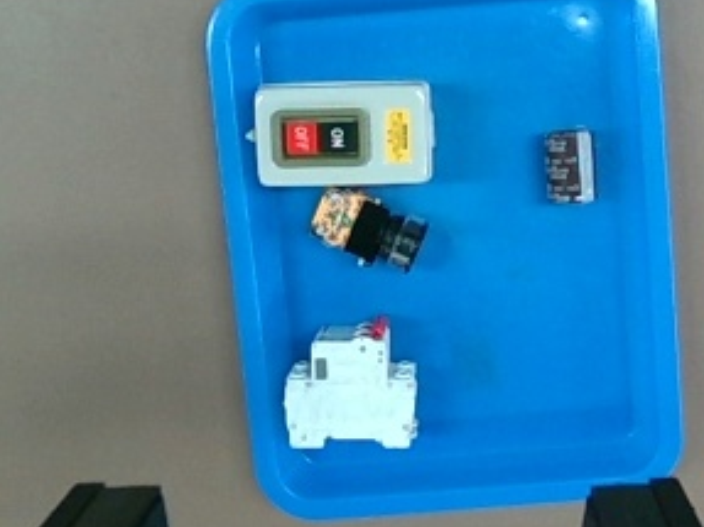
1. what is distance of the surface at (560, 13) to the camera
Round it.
Depth: 55 centimeters.
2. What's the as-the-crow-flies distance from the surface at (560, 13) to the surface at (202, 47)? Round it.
approx 22 centimeters
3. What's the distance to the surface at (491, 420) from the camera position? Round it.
Around 61 centimeters.
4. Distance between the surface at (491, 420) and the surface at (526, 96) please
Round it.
About 21 centimeters, straight-line.
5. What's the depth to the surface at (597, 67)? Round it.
It's roughly 56 centimeters from the lens.
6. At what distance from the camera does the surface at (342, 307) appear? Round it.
Its depth is about 61 centimeters.
